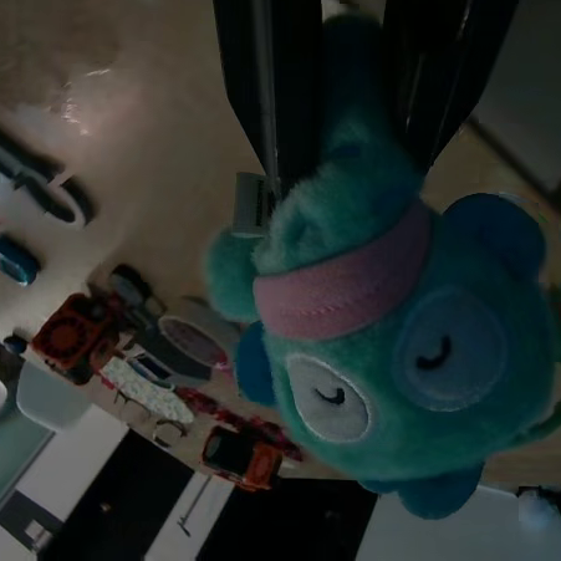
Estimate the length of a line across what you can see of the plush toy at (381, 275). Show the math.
Actual size ≈ 6.4 cm
Edge pixels: (240, 390), (483, 194)
Size in the image = sqrt((483 - 240)^2 + (390 - 194)^2) = 312 px
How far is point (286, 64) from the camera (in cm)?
6.7
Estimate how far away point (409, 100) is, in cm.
7.3
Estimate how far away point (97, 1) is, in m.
0.248
